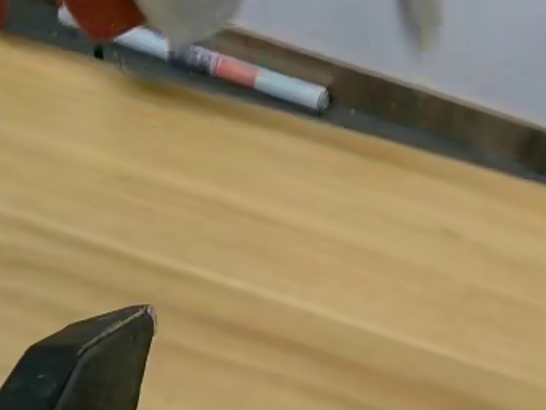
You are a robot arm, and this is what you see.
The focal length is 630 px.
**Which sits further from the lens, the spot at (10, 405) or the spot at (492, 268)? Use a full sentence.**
Comparing how far the spot at (492, 268) and the spot at (10, 405) are from the camera, the farther is the spot at (492, 268).

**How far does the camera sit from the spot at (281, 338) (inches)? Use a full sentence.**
In camera coordinates, the spot at (281, 338) has a depth of 7.6 in.

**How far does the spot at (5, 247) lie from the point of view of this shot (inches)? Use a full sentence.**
The estimated depth of the spot at (5, 247) from the camera is 8.6 in.

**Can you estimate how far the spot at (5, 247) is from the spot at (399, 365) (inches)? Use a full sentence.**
Measured in 3D, the distance from the spot at (399, 365) to the spot at (5, 247) is 5.4 in.

